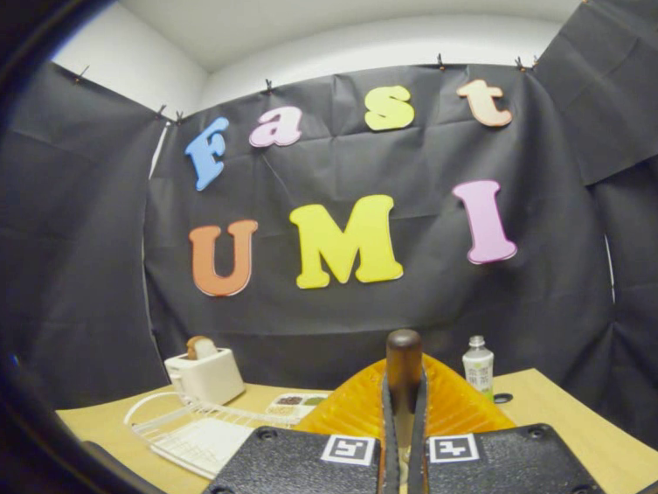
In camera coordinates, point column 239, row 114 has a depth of 1.14 meters.
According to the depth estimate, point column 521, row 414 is 0.37 meters from the camera.
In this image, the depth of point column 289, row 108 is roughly 1.07 meters.
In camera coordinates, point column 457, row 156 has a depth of 0.86 meters.
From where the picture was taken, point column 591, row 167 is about 0.61 meters away.
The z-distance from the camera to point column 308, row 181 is 0.98 meters.
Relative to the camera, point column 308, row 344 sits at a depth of 0.87 meters.
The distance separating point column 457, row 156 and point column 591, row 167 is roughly 0.51 meters.
